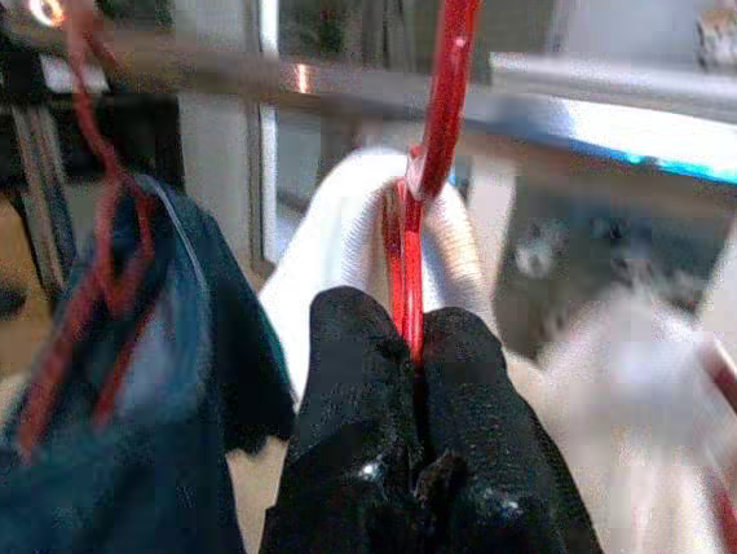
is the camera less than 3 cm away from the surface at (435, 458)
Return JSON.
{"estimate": false}

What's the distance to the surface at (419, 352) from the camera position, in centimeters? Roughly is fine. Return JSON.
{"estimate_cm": 8}

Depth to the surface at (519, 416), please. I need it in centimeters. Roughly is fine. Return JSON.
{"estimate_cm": 7}

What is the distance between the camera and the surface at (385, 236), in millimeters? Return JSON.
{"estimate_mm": 127}

